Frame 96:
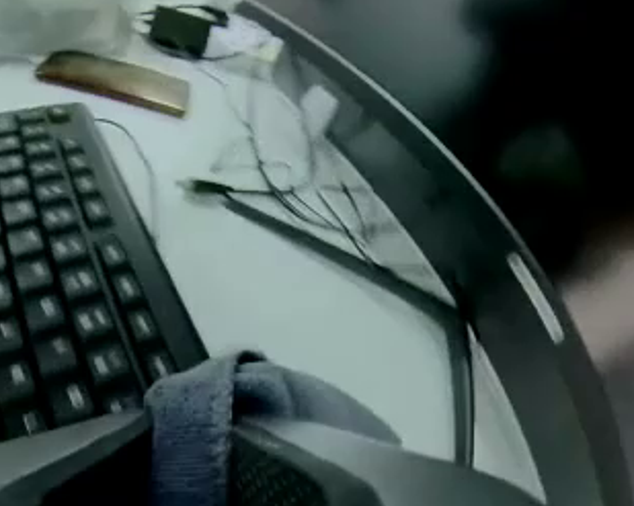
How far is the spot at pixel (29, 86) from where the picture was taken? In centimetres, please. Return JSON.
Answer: {"answer_cm": 17.5}
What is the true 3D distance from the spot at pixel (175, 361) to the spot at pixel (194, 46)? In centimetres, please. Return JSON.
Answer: {"answer_cm": 42.3}
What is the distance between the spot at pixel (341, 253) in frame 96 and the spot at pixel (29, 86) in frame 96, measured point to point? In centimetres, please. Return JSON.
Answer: {"answer_cm": 31.3}
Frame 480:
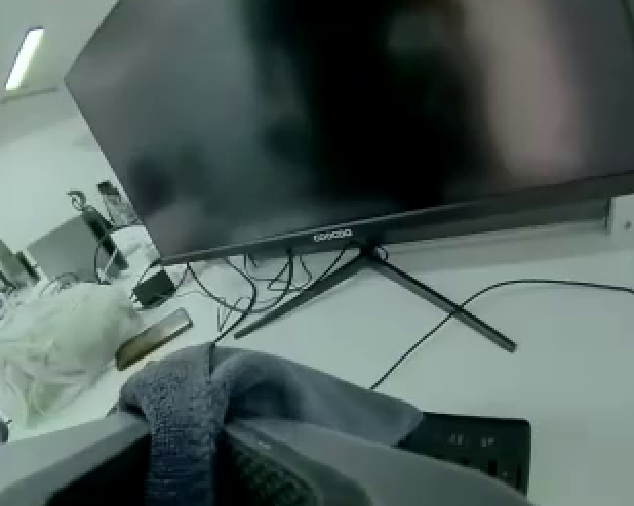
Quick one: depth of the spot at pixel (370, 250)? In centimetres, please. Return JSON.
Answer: {"answer_cm": 45.6}
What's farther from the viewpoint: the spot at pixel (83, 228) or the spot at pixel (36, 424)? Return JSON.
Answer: {"answer": "spot at pixel (83, 228)"}
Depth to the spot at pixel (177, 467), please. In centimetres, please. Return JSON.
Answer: {"answer_cm": 7.7}
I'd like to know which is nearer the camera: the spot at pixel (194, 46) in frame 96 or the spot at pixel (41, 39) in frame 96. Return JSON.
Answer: {"answer": "spot at pixel (41, 39) in frame 96"}
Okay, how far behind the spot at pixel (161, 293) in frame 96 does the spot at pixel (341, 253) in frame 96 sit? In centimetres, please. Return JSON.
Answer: {"answer_cm": 12.5}
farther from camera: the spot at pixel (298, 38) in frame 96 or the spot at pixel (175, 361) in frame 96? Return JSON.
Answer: {"answer": "spot at pixel (298, 38) in frame 96"}
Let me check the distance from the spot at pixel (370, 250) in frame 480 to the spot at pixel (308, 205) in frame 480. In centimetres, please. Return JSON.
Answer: {"answer_cm": 14.3}
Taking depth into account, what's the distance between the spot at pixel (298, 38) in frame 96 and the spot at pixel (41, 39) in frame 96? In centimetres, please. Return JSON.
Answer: {"answer_cm": 25.5}
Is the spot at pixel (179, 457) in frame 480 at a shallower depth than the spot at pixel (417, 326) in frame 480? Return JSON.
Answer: {"answer": true}
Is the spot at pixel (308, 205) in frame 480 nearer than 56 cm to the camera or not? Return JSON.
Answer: {"answer": true}
